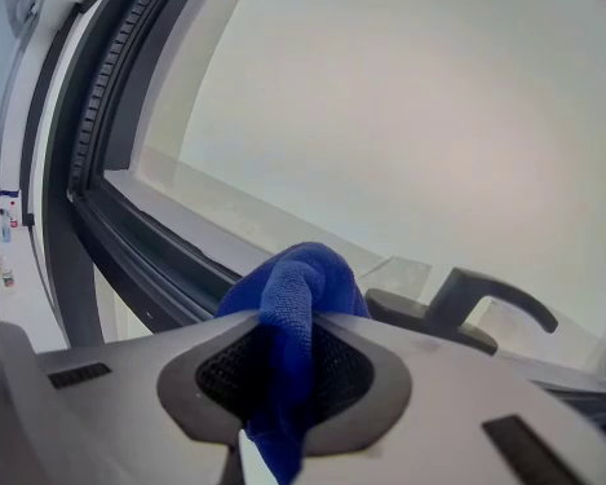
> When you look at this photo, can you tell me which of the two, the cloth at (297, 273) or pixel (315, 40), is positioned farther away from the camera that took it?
pixel (315, 40)
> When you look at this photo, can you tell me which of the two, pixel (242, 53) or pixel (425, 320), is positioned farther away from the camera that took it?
pixel (242, 53)
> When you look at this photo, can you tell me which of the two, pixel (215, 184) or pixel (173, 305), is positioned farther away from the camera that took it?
pixel (215, 184)
